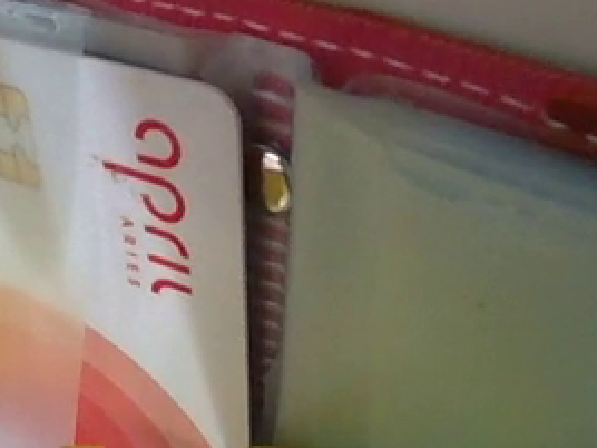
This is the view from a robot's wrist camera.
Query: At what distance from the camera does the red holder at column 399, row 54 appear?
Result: about 0.063 m
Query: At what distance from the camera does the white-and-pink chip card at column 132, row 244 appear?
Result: about 0.083 m
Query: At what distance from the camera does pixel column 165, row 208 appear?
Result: about 0.078 m
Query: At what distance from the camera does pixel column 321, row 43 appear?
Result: about 0.065 m
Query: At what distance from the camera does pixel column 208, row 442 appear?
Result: about 0.092 m
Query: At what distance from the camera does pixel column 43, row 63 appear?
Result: about 0.077 m
